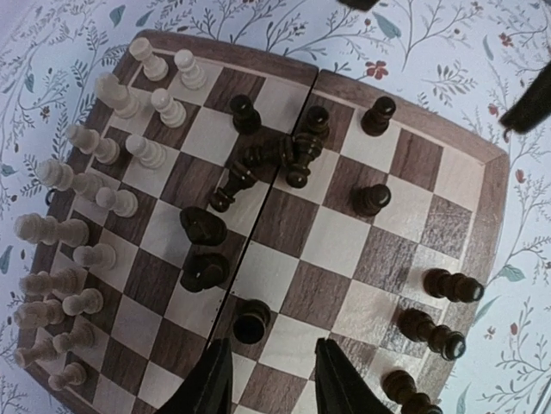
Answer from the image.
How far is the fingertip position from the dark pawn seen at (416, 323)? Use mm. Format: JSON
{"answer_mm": 82}

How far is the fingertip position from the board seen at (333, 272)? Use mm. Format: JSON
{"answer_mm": 65}

